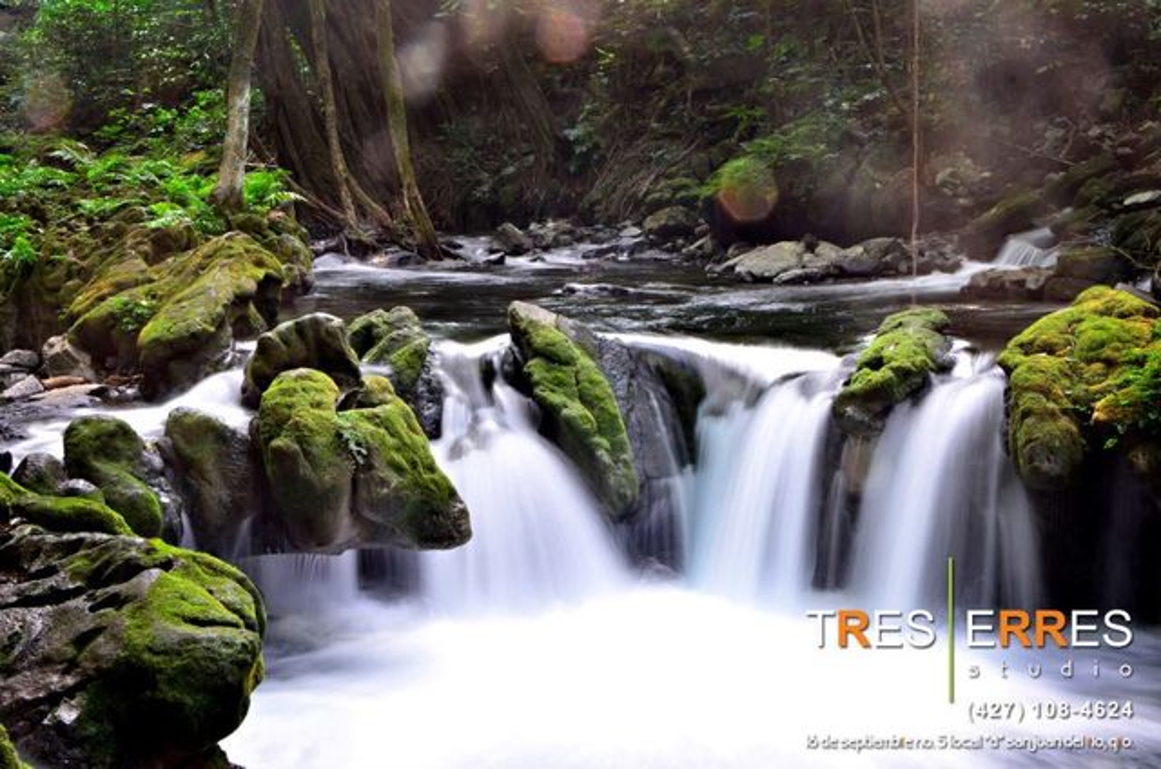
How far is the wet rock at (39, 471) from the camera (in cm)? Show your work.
Opposite edges: (11, 476), (67, 476)
Physical size ≈ 25.5 cm
Size in the image = 67 − 11 = 56 px
Focal length ≈ 960 px
Depth = focal length × physical size ÷ size in the image = 960 × 25.5 ÷ 56 = 437.1 cm
